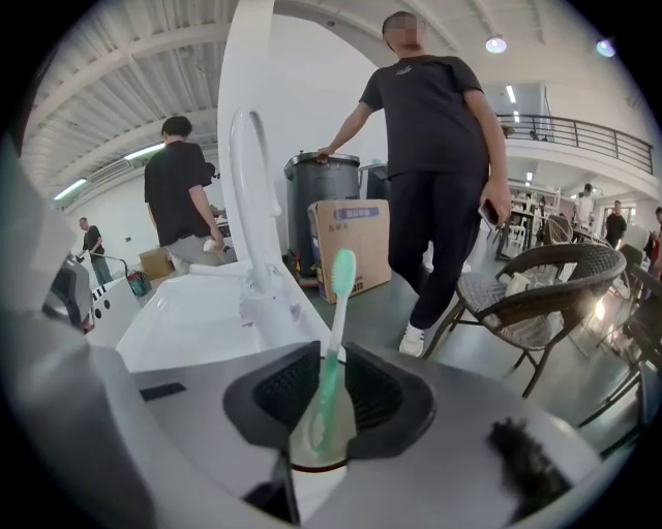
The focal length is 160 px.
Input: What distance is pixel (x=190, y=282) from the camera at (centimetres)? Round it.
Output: I'd say 41 cm.
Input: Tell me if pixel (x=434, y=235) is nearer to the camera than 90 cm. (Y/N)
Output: Y
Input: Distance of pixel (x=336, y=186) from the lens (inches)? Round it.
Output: Approximately 42 in.
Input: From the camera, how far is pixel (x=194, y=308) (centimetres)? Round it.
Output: It's about 30 cm away.
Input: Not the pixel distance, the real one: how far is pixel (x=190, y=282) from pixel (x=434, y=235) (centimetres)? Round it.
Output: I get 88 cm.
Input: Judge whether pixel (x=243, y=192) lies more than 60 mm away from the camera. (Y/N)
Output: Y
